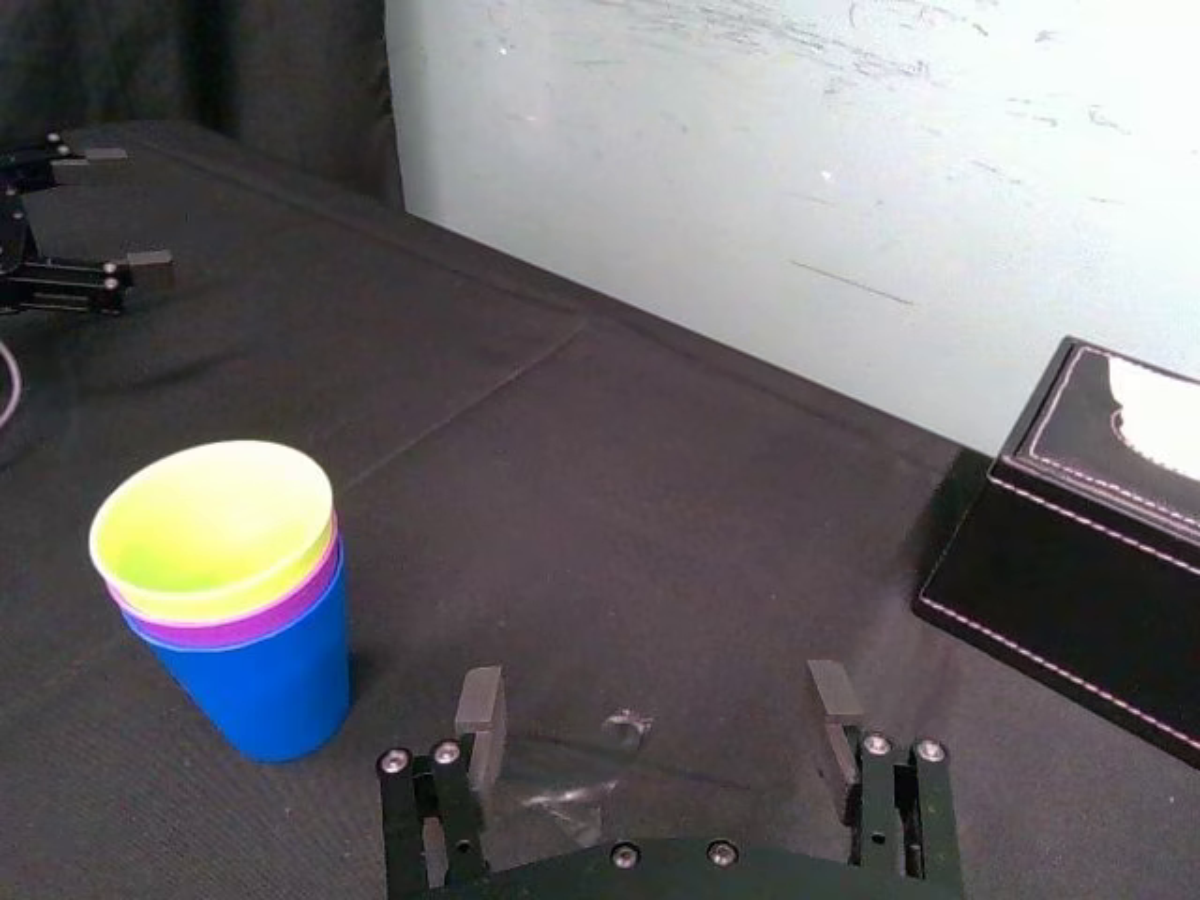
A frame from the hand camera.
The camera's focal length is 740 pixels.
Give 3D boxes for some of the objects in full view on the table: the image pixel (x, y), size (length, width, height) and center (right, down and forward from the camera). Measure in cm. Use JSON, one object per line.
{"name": "blue plastic cup", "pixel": [278, 696], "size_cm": [5.5, 1.8, 7.8], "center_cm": [-10.2, 8.0, 24.0]}

